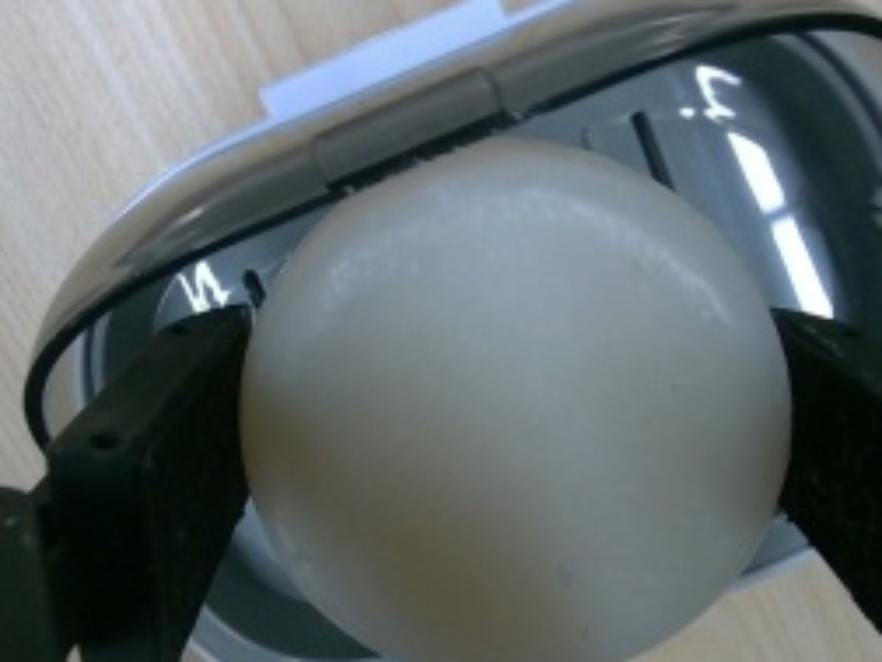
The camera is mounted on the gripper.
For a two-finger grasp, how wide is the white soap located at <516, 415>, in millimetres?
About 57mm.
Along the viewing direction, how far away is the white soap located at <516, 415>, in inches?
About 2.9in.
